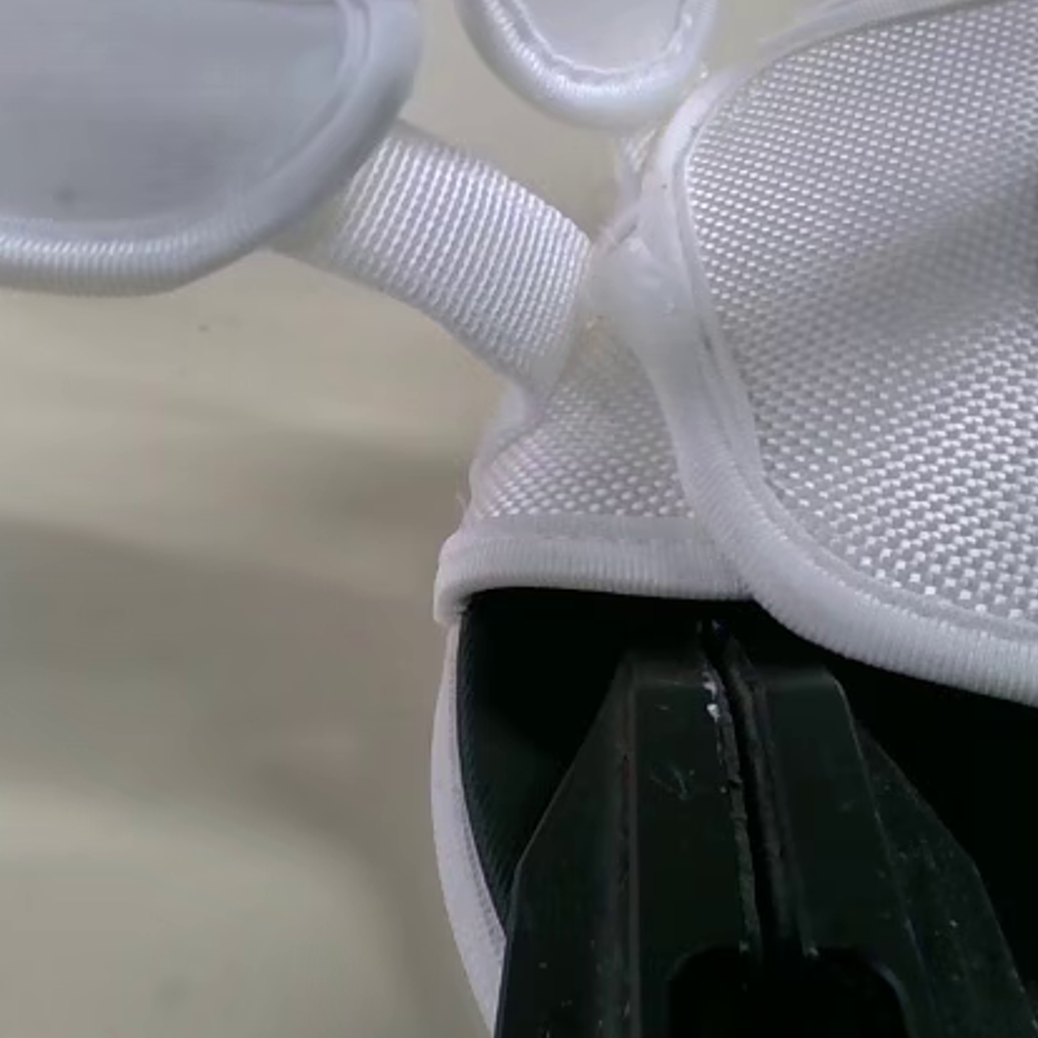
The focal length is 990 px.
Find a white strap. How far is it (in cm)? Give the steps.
Pixel: (432, 226)
Endpoints: (416, 308), (493, 170)
Size in the image = √((493 − 416)² + (308 − 170)²) = 158 px
True size ≈ 1.6 cm
Depth = focal length × true size / size in the image = 990 × 1.6 / 158 = 10.0 cm
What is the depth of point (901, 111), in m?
0.103
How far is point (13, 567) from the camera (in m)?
0.126
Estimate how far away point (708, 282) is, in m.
0.096
